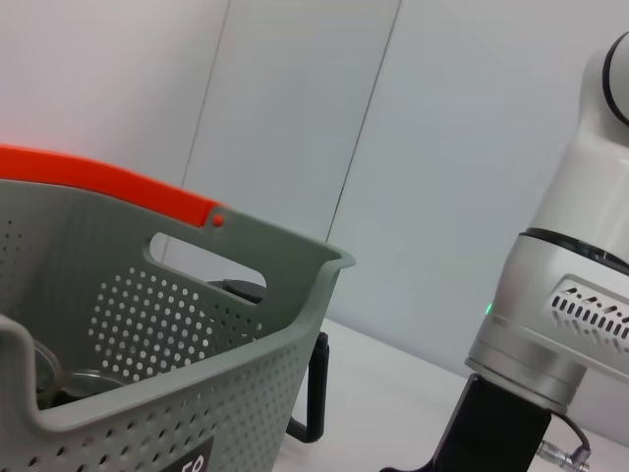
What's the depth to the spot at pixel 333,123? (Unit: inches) 35.9 inches.
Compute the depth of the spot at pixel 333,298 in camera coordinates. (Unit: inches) 37.5 inches.
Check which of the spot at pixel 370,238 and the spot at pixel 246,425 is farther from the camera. The spot at pixel 370,238.
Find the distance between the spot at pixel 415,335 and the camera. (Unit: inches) 35.3 inches.
